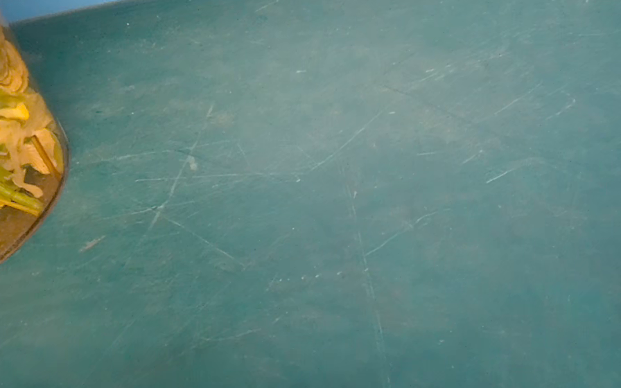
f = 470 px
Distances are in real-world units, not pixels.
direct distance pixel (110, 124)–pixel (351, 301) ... 161 millimetres
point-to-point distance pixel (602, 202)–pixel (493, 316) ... 71 millimetres
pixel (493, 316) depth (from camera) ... 170 millimetres
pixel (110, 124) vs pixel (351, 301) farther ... Pixel (110, 124)
